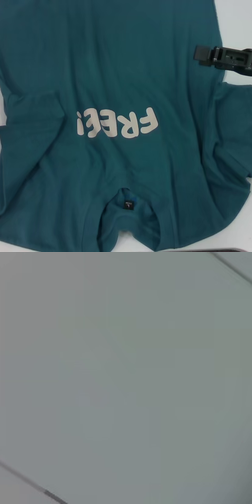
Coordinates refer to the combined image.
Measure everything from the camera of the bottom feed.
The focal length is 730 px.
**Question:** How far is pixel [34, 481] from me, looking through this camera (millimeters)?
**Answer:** 976

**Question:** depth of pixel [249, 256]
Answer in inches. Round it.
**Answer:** 43

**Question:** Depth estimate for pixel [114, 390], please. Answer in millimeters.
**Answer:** 1016

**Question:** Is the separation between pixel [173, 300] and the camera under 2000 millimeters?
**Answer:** Yes.

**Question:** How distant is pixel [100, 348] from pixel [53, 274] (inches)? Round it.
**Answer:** 5

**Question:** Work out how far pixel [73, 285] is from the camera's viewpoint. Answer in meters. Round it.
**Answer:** 1.03

